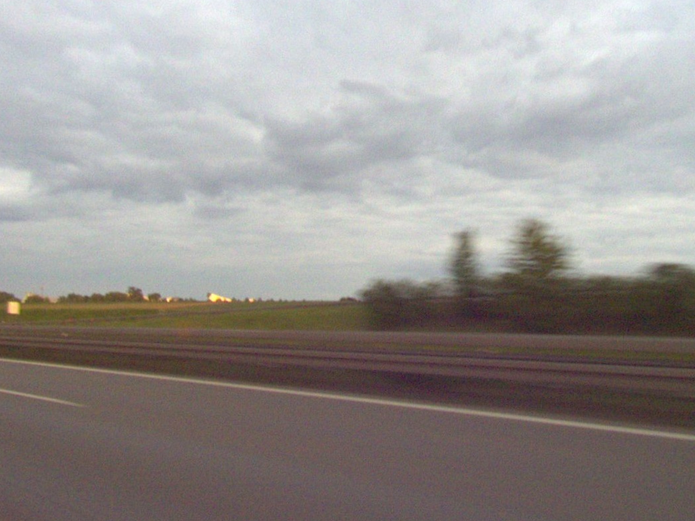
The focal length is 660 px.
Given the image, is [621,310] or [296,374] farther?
[621,310]

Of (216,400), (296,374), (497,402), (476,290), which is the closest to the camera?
(497,402)

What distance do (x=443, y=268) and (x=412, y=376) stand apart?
36.5 meters

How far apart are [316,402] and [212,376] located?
22.9ft

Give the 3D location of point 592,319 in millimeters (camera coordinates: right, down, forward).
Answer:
(15937, 3651, 41870)

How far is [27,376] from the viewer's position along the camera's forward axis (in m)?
18.0

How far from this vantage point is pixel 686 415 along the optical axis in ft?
30.8

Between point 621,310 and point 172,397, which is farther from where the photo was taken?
point 621,310

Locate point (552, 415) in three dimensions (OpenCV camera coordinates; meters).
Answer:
(3.12, 2.28, 9.74)

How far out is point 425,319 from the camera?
5097cm

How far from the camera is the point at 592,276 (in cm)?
4126

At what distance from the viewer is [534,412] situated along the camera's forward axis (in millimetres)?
9992

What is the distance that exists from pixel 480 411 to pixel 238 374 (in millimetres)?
7970

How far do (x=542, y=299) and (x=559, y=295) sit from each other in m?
1.26

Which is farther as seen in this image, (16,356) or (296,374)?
(16,356)

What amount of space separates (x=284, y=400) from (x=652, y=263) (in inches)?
1277

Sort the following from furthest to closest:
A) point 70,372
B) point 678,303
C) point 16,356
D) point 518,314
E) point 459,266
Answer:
point 459,266 → point 518,314 → point 678,303 → point 16,356 → point 70,372

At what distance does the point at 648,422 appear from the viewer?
8804mm

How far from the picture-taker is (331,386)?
1403 cm

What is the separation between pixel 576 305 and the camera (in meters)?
39.8

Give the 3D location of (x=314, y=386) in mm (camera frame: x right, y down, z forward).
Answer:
(-693, 2625, 14210)

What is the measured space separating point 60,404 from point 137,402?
1.32 m

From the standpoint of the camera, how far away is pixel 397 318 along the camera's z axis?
50.5 m
